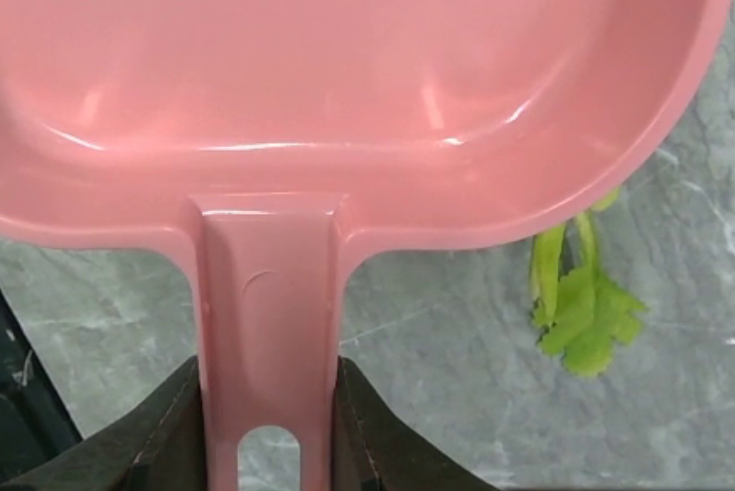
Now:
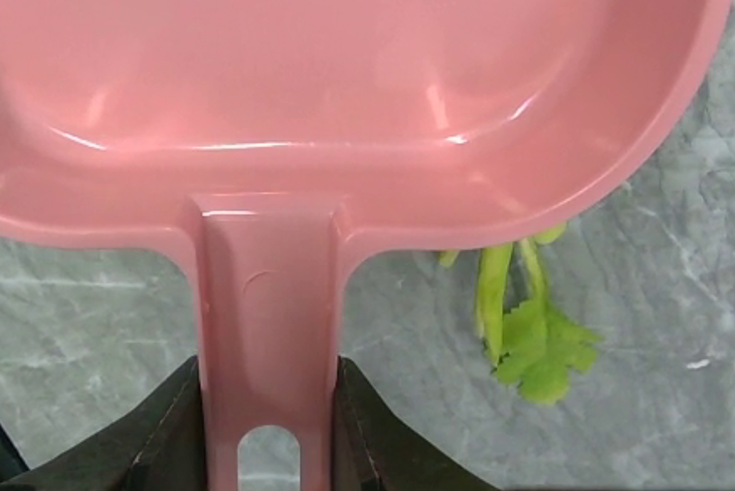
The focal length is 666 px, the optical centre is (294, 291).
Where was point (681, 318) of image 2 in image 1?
[723, 293]
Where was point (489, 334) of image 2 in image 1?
[545, 296]
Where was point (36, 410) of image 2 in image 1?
[89, 372]
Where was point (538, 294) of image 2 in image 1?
[589, 262]
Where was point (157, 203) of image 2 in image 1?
moved
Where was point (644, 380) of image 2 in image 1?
[685, 355]
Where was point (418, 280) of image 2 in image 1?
hidden
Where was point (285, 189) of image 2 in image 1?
moved
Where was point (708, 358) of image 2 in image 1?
out of view
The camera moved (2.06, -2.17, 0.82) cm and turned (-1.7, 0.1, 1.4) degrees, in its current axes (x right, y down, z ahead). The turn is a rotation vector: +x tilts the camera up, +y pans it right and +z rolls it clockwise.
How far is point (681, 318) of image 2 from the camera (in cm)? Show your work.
Match in image 1: (723, 293)
Lens distortion: small
Corrected for the turn = (723, 293) rotated by (1.7, -0.1, -1.4) degrees = (721, 263)
Parallax in y = 263 − 318 = -55 px
Pixels from centre = 263 − 291 = -28 px
Depth = (focal length × move down − pixels from centre × move ahead) / parallax = (666 × (-2.17) − (-28) × 0.82) / (-55) = (-1445.22 − (-22.96)) / (-55) = -1422.26 / (-55) = 25.9 cm
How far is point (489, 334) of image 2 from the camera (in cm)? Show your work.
Match in image 1: (545, 296)
Lens distortion: small
Corrected for the turn = (545, 296) rotated by (1.7, -0.1, -1.4) degrees = (544, 270)
Parallax in y = 270 − 334 = -64 px
Pixels from centre = 270 − 291 = -21 px
Depth = (focal length × move down − pixels from centre × move ahead) / parallax = (666 × (-2.17) − (-21) × 0.82) / (-64) = (-1445.22 − (-17.22)) / (-64) = -1428 / (-64) = 22.3 cm
